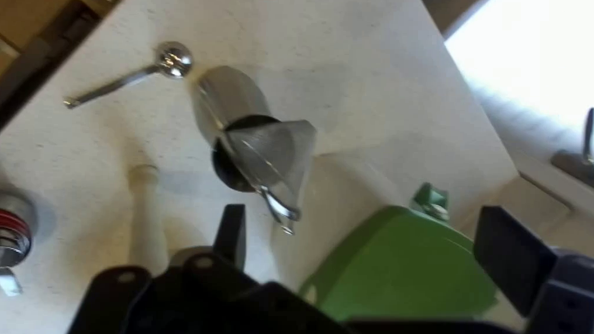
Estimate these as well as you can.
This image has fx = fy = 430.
[request] Assess if the scoop at (x=172, y=59) is at a larger distance from the camera than the spot at (x=558, y=156). Return JSON.
[reply] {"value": false}
[request] What's the distance between the scoop at (x=172, y=59) and the spot at (x=586, y=27), in centimeters? Return JSON.
[reply] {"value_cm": 95.3}
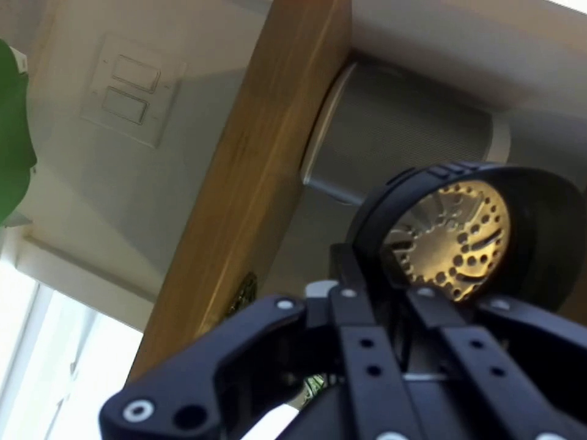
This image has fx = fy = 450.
[request] Assess if the spot at (x=5, y=285) is at a larger distance from the camera than the grey speaker at (x=409, y=129). Return JSON.
[reply] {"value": true}
[request] What's the distance between the grey speaker at (x=409, y=129) and the spot at (x=32, y=328), in centimeters? Return JSON.
[reply] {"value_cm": 67.0}
